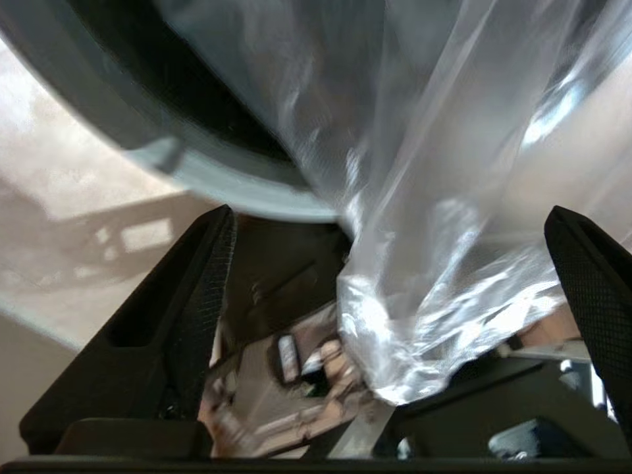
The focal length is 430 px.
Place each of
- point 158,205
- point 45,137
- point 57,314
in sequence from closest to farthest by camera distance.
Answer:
point 45,137 → point 158,205 → point 57,314

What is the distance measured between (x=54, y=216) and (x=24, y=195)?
46 mm

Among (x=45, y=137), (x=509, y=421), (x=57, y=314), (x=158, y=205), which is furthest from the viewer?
(x=57, y=314)

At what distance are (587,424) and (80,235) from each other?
0.64m

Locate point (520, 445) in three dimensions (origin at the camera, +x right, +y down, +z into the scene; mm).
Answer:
(178, 181, 354)

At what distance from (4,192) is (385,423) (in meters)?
0.50

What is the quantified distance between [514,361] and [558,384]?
0.05 metres

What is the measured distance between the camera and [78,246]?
63.7 centimetres

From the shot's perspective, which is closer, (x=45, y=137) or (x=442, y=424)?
(x=442, y=424)

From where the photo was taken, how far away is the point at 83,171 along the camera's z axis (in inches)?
21.07

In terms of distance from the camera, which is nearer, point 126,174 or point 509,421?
point 509,421

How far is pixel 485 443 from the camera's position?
1.133 ft

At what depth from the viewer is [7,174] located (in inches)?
19.98

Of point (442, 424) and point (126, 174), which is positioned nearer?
point (442, 424)

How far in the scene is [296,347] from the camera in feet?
1.45

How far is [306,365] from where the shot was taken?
44.4 centimetres

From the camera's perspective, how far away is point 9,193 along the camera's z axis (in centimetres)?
53.0

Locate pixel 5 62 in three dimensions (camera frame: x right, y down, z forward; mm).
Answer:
(-280, -158, 414)

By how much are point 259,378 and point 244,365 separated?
42 mm

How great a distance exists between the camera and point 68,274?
2.244 ft

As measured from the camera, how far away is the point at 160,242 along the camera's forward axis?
26.95 inches

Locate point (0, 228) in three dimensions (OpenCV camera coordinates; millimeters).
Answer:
(-394, -10, 571)
